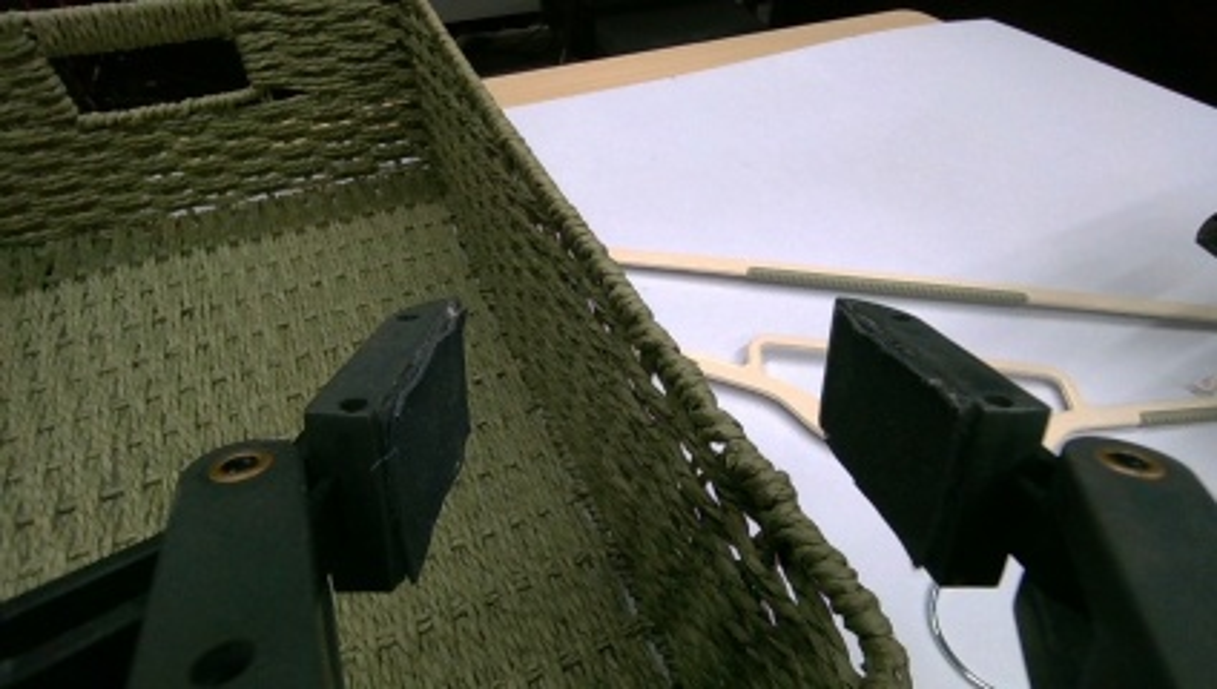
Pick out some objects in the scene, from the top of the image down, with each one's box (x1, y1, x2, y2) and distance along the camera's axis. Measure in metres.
green woven basket: [0, 0, 910, 686]; 0.324 m
beige clothes hanger: [608, 247, 1217, 327]; 0.347 m
beige clothes hanger: [692, 336, 1217, 448]; 0.292 m

